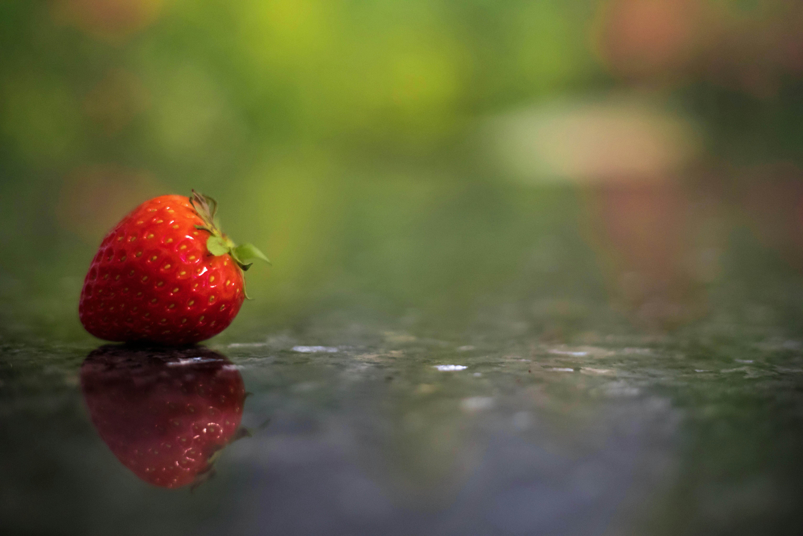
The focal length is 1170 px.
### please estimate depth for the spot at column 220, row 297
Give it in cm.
I'd say 22.7cm.

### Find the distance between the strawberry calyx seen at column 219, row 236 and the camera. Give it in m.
0.232m or so.

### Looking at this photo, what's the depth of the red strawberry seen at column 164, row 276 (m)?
I'd say 0.223m.

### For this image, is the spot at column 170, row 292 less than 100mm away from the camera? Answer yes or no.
No.

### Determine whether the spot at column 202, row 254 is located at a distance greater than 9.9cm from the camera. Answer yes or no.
Yes.

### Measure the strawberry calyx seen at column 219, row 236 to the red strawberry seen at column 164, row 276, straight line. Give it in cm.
They're about 1.5cm apart.

